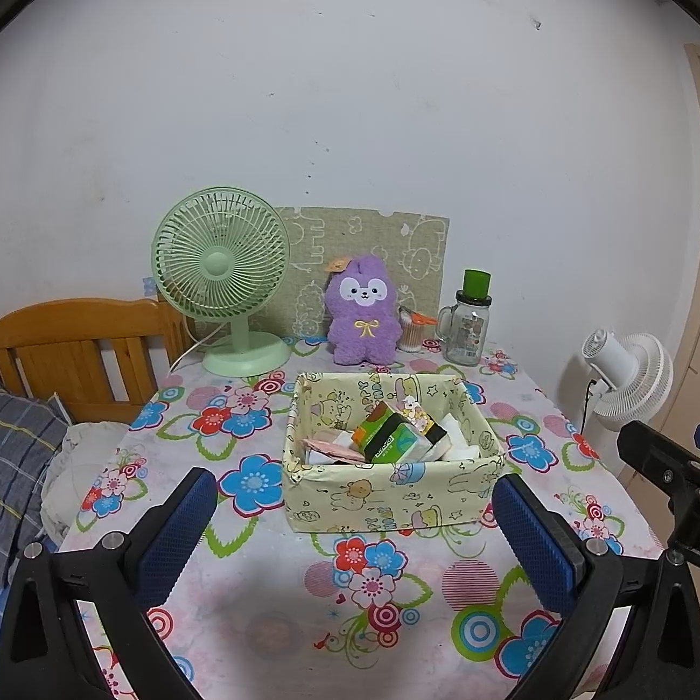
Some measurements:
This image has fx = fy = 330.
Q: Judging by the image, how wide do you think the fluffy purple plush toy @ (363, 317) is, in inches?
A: ~5.1 in
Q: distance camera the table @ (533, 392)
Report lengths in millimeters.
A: ~558 mm
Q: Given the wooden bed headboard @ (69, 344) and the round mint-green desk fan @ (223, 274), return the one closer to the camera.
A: The round mint-green desk fan
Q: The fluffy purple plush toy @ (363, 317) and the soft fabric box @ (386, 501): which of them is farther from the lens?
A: The fluffy purple plush toy
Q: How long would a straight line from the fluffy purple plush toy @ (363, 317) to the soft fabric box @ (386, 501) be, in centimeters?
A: ~39.2 cm
